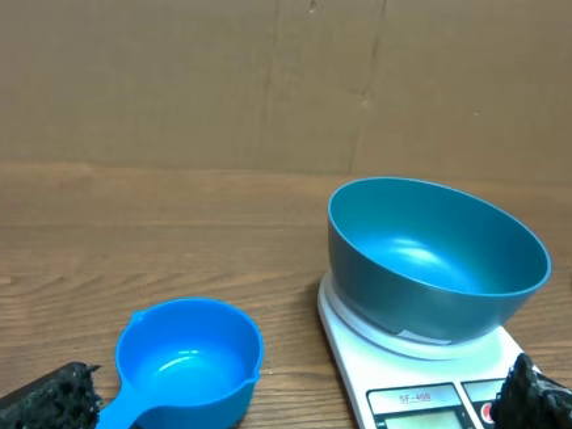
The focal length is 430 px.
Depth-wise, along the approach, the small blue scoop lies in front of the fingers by 16 cm.
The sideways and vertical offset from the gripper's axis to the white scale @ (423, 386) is 8 cm to the right and 15 cm down.
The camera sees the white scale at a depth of 29 cm.
